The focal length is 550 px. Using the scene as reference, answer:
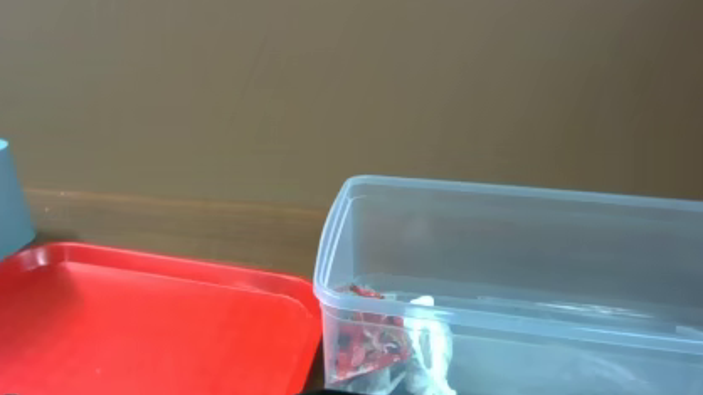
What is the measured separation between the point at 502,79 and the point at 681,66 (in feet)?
0.53

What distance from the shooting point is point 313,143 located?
1.991 feet

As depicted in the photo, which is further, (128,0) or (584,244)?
(128,0)

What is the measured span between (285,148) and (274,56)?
101 mm

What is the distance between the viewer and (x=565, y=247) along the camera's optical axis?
43.9cm

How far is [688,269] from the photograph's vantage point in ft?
1.42

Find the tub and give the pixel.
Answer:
(602,274)

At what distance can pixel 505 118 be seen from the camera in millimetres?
582

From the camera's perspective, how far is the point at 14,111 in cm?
61.8

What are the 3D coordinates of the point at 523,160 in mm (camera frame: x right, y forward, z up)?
(179, 598, 38)

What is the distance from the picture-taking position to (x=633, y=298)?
1.486 feet

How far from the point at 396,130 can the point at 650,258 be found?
26.8 centimetres

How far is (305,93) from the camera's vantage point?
58.6 centimetres

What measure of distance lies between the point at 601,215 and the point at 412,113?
228mm

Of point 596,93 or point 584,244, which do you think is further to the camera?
point 596,93

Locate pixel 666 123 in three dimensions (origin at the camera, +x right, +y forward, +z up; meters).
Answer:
(0.308, 0.573, 0.072)

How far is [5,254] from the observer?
485mm
